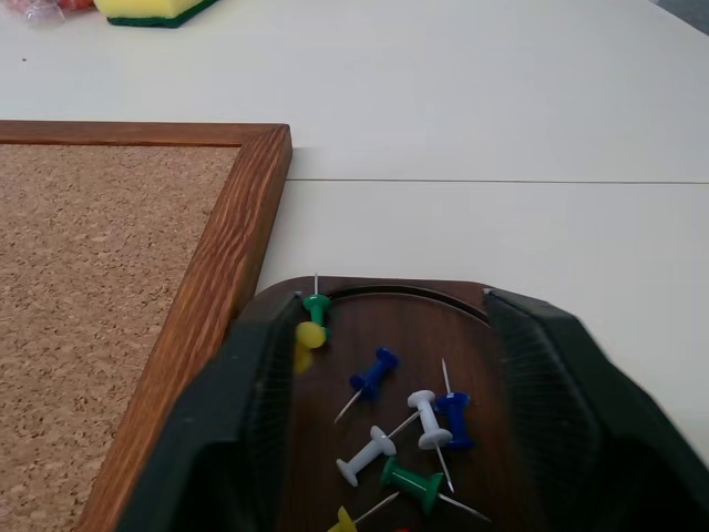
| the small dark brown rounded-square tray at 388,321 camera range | 5.2 in |
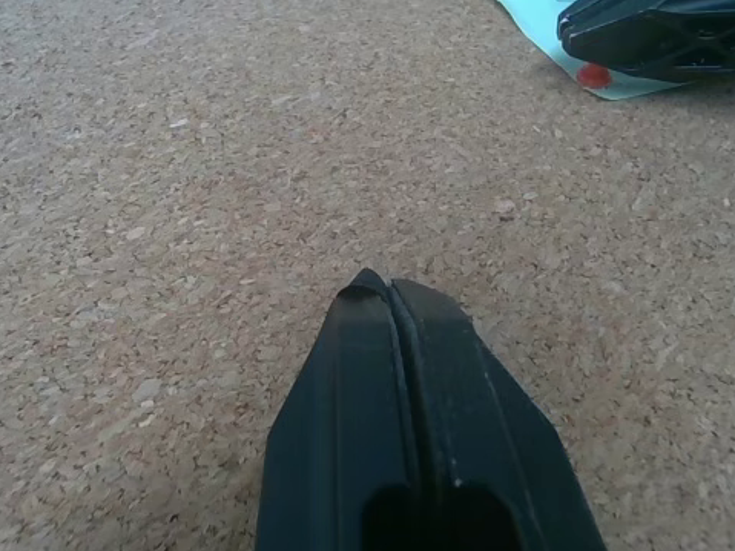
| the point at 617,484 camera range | 3.6 in |
